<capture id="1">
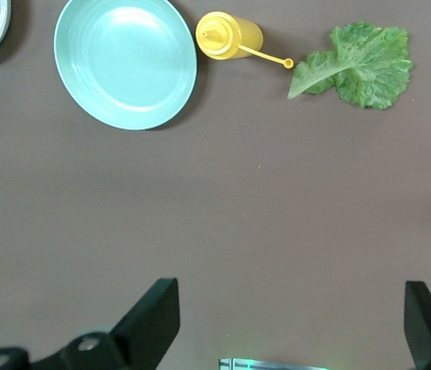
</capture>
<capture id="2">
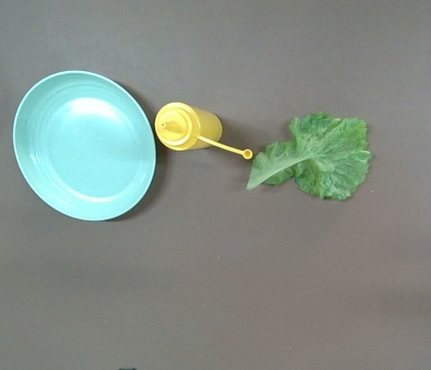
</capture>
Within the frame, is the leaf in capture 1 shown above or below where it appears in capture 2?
above
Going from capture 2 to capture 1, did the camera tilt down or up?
down
